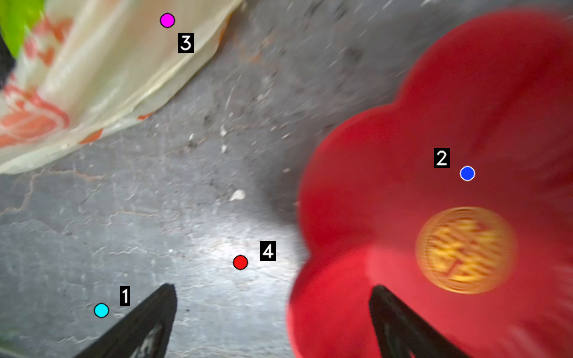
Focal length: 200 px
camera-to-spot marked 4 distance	17.3 centimeters
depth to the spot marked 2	14.3 centimeters
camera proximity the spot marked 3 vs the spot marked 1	The spot marked 3
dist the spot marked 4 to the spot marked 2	18.3 centimeters
